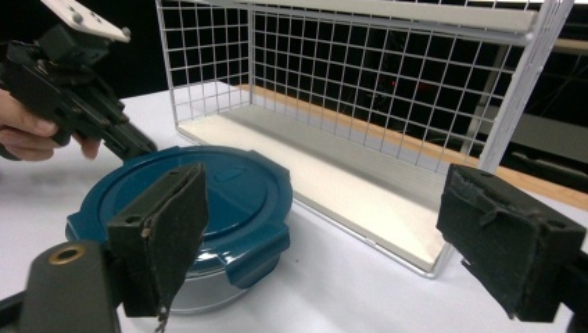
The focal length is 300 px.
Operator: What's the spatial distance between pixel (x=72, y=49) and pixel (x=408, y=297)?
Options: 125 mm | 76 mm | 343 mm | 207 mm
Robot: 343 mm
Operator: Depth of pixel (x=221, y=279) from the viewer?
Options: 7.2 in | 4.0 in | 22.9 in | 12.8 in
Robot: 7.2 in
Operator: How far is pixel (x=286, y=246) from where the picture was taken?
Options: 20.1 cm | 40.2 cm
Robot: 20.1 cm
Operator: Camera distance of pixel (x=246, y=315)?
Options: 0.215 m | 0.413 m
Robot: 0.215 m
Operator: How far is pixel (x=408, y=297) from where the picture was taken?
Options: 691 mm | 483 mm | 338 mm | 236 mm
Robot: 236 mm
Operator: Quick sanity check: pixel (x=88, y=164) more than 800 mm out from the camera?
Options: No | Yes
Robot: No
